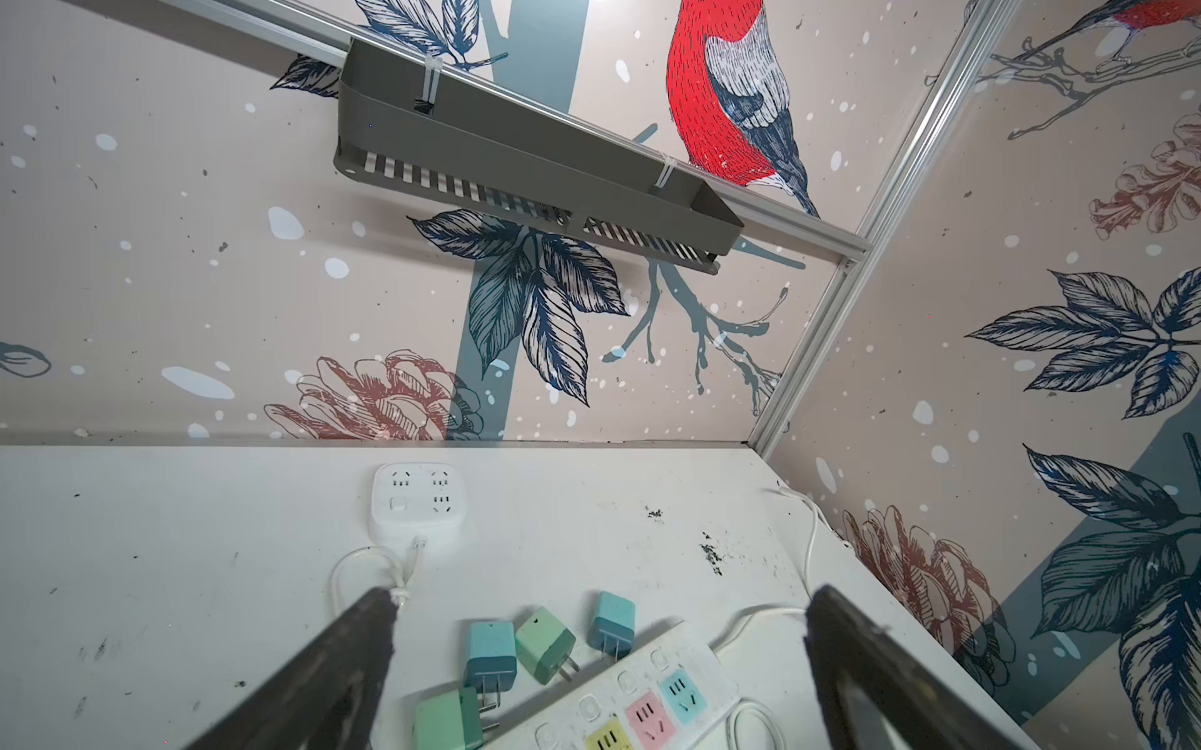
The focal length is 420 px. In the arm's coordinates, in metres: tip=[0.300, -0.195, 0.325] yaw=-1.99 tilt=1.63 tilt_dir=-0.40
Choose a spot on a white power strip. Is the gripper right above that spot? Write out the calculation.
White power strip: pixel (652, 704)
Where the gripper would land: below the image
Offset right in the image ≈ 0.145 m
Offset up in the image ≈ 0.160 m
Image right, in the arm's axes = (cos(yaw), sin(yaw)) = (cos(-1.99), sin(-1.99)) = (-0.407, -0.913)
Image up, in the arm's axes = (-sin(yaw), cos(yaw)) = (0.913, -0.407)
Move = offset right * image right + offset up * image up = 0.145 * (-0.407, -0.913) + 0.160 * (0.913, -0.407) = (0.087, -0.198) m
Goal = tip + move = (0.300, -0.195) + (0.087, -0.198) = (0.387, -0.393) m
Length of the move = sqrt(0.087^2 + (-0.198)^2) = 0.216 m
Lined up (within 0.02 m)? 0.216 >= 0.02, so no
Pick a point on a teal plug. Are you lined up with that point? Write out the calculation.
Teal plug: pixel (544, 636)
Where the gripper would land: below the image
Offset right in the image ≈ 0.045 m
Offset up in the image ≈ 0.199 m
Image right, in the arm's axes = (cos(yaw), sin(yaw)) = (cos(-1.99), sin(-1.99)) = (-0.407, -0.913)
Image up, in the arm's axes = (-sin(yaw), cos(yaw)) = (0.913, -0.407)
Move = offset right * image right + offset up * image up = 0.045 * (-0.407, -0.913) + 0.199 * (0.913, -0.407) = (0.163, -0.122) m
Goal = tip + move = (0.300, -0.195) + (0.163, -0.122) = (0.463, -0.317) m
Length of the move = sqrt(0.163^2 + (-0.122)^2) = 0.204 m
Lined up (within 0.02 m)? 0.204 >= 0.02, so no
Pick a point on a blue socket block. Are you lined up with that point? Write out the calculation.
Blue socket block: pixel (490, 673)
Where the gripper would land: below the image
Offset right in the image ≈ 0.004 m
Offset up in the image ≈ 0.163 m
Image right, in the arm's axes = (cos(yaw), sin(yaw)) = (cos(-1.99), sin(-1.99)) = (-0.407, -0.913)
Image up, in the arm's axes = (-sin(yaw), cos(yaw)) = (0.913, -0.407)
Move = offset right * image right + offset up * image up = 0.004 * (-0.407, -0.913) + 0.163 * (0.913, -0.407) = (0.147, -0.070) m
Goal = tip + move = (0.300, -0.195) + (0.147, -0.070) = (0.447, -0.265) m
Length of the move = sqrt(0.147^2 + (-0.070)^2) = 0.163 m
Lined up (within 0.02 m)? 0.163 >= 0.02, so no
